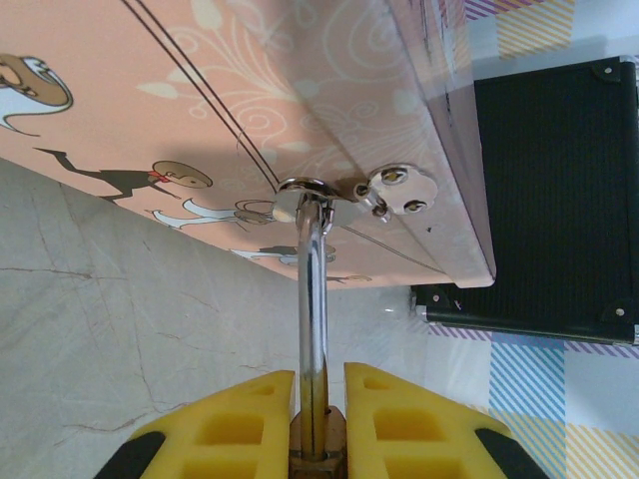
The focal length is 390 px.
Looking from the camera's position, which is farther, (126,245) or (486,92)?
(486,92)

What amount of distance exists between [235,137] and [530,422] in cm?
57.7

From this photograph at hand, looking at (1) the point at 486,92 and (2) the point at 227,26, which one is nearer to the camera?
(2) the point at 227,26

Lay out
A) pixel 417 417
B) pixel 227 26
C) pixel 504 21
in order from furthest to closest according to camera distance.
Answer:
1. pixel 504 21
2. pixel 417 417
3. pixel 227 26

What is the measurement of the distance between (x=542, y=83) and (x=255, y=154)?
0.48 meters

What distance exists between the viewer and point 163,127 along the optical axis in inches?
2.67

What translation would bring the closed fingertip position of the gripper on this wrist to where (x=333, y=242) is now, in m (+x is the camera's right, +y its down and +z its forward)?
(0.006, -0.034, 0.034)

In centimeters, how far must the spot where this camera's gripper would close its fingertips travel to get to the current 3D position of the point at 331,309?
17.9

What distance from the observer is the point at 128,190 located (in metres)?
0.10

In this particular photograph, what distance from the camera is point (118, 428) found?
0.13m

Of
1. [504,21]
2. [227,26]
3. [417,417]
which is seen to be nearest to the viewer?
[227,26]

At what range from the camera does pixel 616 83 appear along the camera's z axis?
0.40m

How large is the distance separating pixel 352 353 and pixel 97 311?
0.22 metres

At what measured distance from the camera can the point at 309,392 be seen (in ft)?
0.25

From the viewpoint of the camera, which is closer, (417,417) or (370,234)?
(417,417)

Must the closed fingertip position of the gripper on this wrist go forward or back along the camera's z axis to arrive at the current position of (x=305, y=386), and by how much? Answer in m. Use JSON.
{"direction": "back", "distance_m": 0.017}

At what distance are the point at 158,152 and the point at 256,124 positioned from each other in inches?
0.95

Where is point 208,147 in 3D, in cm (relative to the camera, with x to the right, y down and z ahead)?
(-2.0, -1.7, 7.3)

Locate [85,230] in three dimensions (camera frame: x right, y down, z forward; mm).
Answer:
(-70, -3, 120)

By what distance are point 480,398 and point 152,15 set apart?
1.958ft

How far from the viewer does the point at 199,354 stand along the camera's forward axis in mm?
162

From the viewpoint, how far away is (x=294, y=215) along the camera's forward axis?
8.7 cm

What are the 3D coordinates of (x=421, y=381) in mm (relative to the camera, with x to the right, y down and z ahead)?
(139, 181, 502)

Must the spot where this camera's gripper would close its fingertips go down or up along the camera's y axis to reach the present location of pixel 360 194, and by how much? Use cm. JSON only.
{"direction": "up", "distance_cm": 4.5}

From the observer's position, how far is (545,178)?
0.40 m

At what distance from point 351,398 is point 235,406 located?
22 millimetres

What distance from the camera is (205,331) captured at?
0.542 feet
